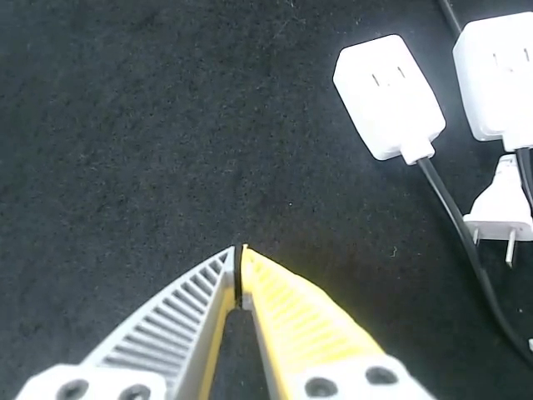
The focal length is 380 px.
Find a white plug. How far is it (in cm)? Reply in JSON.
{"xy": [387, 96], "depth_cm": 15.8}
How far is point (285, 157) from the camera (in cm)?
17.0
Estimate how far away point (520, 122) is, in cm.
15.7
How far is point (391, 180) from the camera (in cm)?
16.7
